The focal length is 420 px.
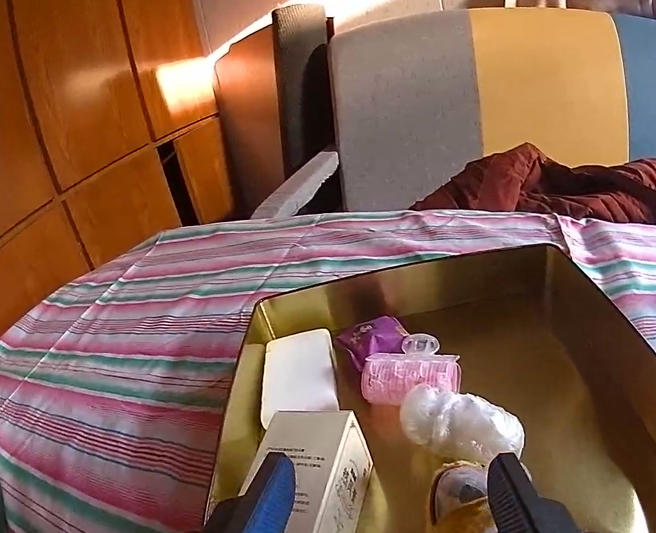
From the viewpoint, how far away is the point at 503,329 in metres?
0.338

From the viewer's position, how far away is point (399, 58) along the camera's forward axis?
3.281ft

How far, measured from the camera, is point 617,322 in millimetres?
244

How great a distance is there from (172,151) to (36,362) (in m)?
0.856

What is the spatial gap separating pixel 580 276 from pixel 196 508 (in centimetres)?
34.2

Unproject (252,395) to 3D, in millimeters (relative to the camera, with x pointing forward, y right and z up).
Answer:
(307, -59, -95)

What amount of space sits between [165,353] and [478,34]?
3.268 ft

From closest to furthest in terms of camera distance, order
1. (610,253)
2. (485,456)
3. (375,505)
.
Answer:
(485,456) → (375,505) → (610,253)

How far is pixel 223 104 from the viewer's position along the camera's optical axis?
1428mm

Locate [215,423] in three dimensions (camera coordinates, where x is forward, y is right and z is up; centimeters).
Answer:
(32.7, -9.7, -12.7)

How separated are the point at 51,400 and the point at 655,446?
602 millimetres

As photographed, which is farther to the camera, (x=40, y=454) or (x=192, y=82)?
(x=192, y=82)

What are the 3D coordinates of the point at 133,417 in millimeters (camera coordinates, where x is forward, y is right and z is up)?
(357, -192, -134)

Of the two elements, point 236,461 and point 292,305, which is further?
point 292,305

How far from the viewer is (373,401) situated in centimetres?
28.2

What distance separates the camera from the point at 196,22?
1.290 meters

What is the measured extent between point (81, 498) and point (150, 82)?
1165 millimetres

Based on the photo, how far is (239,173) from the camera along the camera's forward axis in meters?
1.505

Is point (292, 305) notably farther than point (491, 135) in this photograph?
No

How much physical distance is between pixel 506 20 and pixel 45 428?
3.969 ft

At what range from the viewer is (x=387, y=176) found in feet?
3.614

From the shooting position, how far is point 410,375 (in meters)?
0.270

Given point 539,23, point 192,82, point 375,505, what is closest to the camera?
point 375,505
